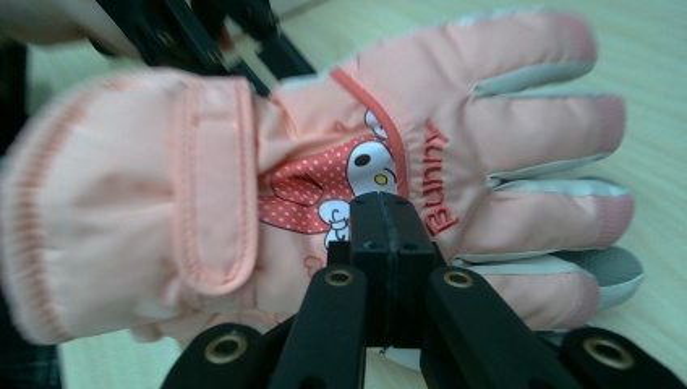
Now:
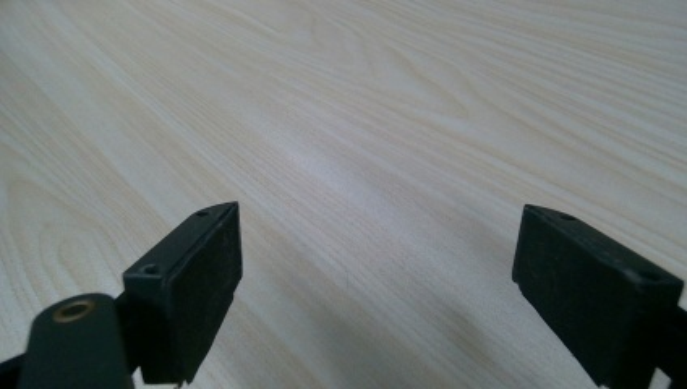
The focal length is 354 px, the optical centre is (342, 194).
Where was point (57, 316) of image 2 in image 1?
on the gripper
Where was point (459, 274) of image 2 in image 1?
out of view
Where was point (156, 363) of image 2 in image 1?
on the gripper
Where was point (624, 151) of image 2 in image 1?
out of view
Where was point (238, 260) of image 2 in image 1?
on the gripper
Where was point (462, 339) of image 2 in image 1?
out of view
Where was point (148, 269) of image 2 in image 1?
on the gripper
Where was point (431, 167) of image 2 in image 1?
hidden
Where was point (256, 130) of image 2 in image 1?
hidden
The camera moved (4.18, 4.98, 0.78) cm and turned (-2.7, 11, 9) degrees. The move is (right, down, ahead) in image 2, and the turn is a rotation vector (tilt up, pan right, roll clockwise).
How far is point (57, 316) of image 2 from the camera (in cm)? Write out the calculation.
Match in image 1: it moves with the camera, so can't triangulate
Depth: about 5.8 cm
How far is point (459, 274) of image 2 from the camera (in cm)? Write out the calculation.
Match in image 1: out of view, so can't triangulate
Depth: about 13.1 cm
